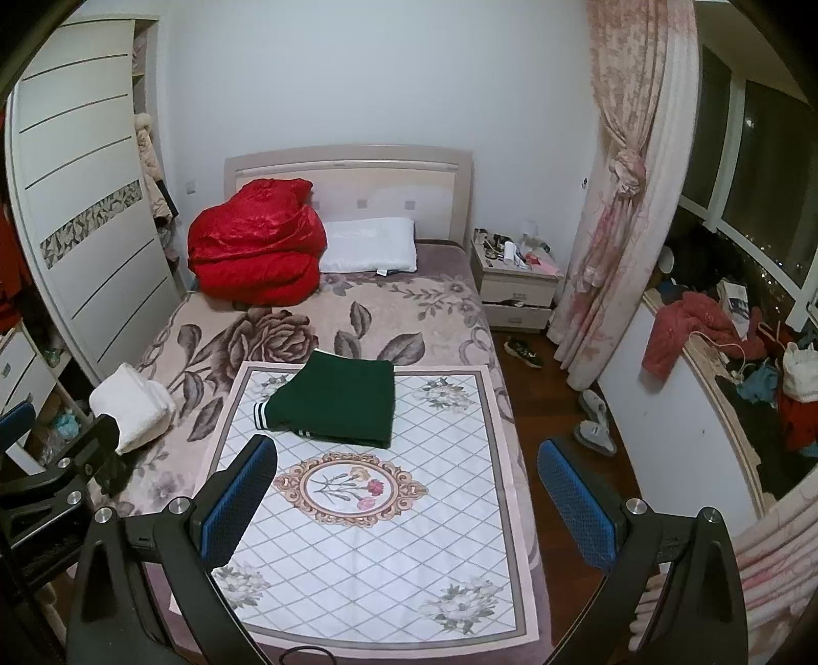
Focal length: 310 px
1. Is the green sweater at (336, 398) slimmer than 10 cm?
No.
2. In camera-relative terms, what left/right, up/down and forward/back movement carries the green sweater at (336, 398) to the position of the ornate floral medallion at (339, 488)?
3.3 cm to the right, 20.7 cm down, 15.9 cm back.
